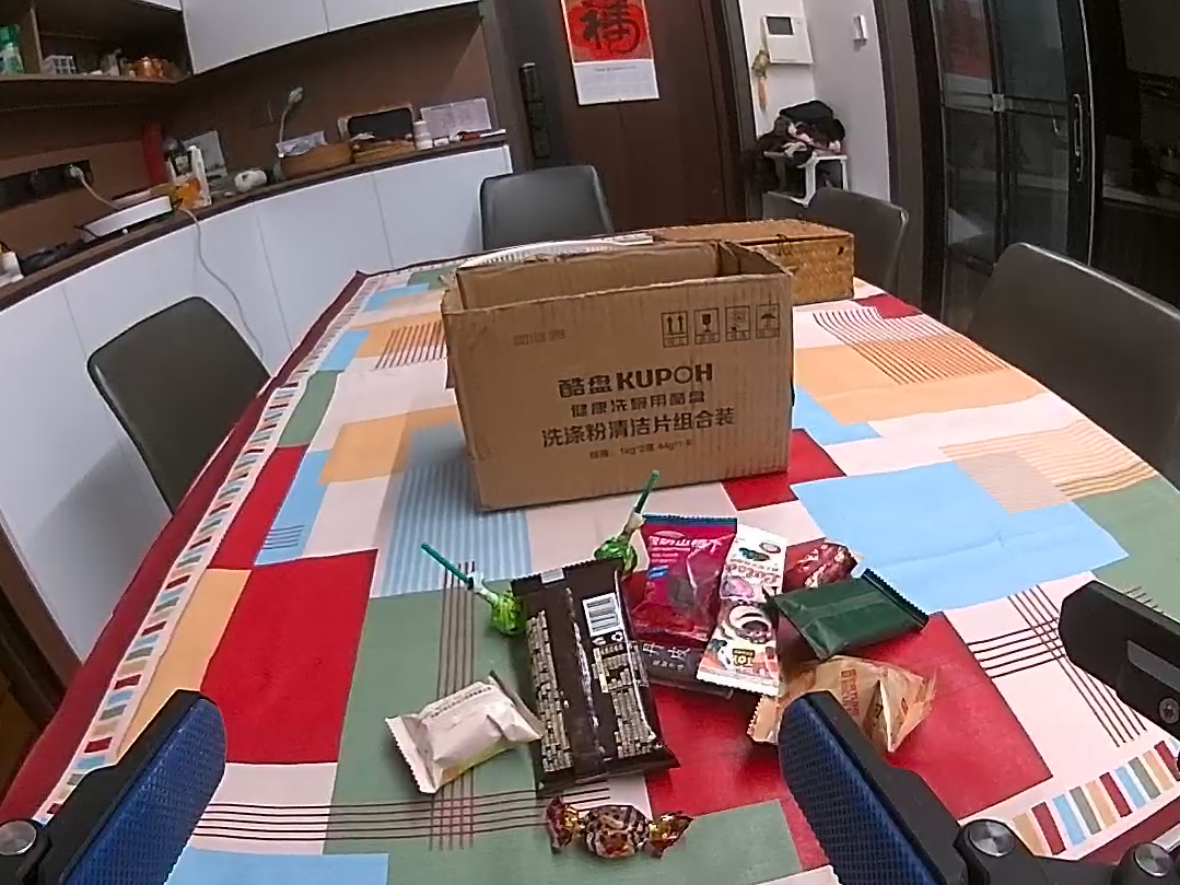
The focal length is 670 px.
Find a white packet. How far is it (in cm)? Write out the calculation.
Position in the image: (457, 731)
Opposite edges: (448, 695), (481, 762)
Span in pixels = √((481 - 448)² + (762 - 695)²) = 75 px
Actual span ≈ 3.5 cm
Depth = focal length × actual span / span in pixels = 670 × 3.5 / 75 = 31.3 cm
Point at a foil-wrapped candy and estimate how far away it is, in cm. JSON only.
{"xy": [616, 830], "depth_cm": 24.5}
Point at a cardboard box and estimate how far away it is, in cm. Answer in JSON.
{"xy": [592, 371], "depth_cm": 42.4}
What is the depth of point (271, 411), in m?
0.735
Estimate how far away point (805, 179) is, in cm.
207.3
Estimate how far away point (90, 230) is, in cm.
132.8
